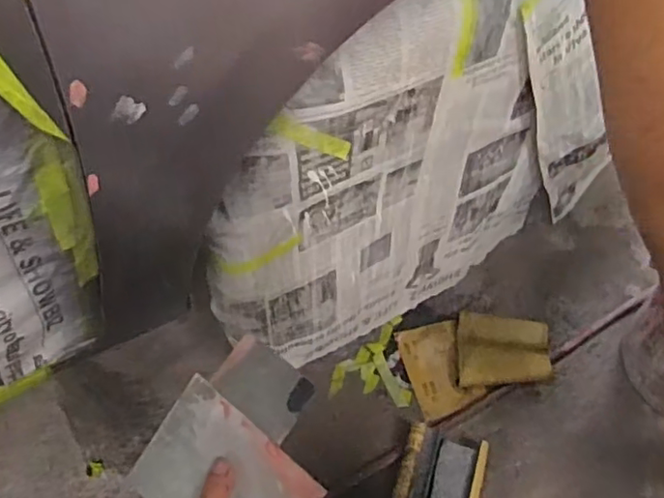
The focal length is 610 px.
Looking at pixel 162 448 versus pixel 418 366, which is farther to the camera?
pixel 418 366

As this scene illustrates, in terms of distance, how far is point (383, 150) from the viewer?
0.648m

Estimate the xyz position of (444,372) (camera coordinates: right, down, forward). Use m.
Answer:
(0.172, 0.190, 0.929)

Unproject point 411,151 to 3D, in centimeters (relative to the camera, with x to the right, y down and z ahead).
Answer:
(8.9, -10.9, 68.8)

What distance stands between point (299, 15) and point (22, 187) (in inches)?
9.13

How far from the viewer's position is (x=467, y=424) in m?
0.896

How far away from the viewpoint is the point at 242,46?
45.8 centimetres

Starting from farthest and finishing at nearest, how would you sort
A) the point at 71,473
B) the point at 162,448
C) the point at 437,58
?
the point at 71,473 → the point at 437,58 → the point at 162,448

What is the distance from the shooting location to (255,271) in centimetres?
67.3

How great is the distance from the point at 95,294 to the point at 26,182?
0.161m

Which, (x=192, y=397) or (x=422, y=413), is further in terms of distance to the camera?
(x=422, y=413)

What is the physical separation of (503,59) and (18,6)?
48.8 cm

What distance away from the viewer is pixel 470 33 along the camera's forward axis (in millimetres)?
597

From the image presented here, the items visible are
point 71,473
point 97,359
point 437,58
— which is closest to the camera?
point 437,58

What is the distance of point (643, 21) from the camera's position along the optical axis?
221mm

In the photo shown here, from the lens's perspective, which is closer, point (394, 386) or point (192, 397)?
point (192, 397)

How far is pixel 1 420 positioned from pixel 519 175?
823 millimetres

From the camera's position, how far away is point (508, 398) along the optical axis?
90.8 centimetres

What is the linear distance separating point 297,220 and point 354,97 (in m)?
0.149

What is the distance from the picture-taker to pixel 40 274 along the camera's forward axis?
1.567 ft

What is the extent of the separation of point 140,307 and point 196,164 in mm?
161

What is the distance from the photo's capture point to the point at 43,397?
2.868 ft

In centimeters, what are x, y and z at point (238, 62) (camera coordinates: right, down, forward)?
(-7.2, -14.3, 47.0)
